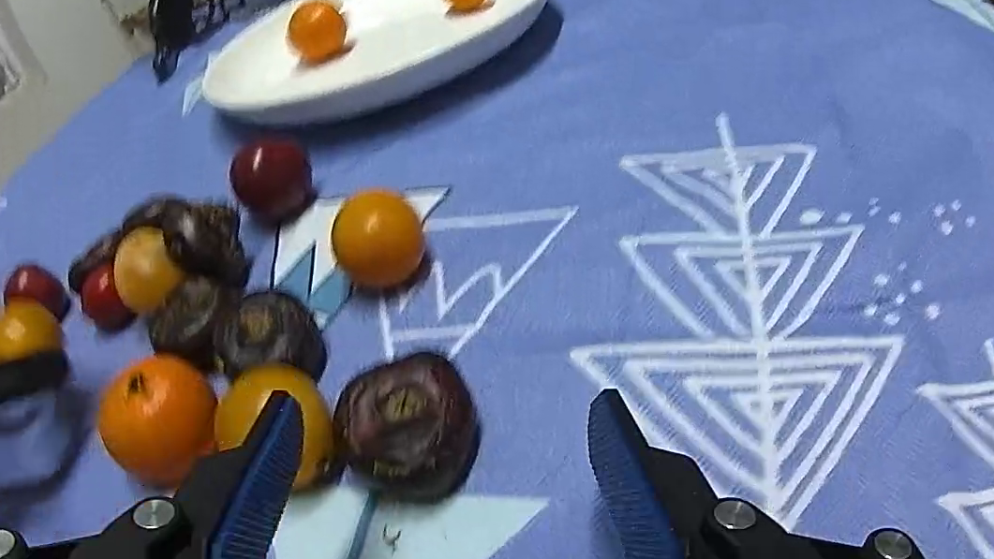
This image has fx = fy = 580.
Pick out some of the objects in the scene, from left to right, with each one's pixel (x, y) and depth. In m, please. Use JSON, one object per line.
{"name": "orange fruit", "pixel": [144, 273], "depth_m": 0.226}
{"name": "orange fruit", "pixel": [156, 417], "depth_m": 0.160}
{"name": "orange fruit", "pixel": [242, 405], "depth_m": 0.156}
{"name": "orange fruit", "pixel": [378, 238], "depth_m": 0.205}

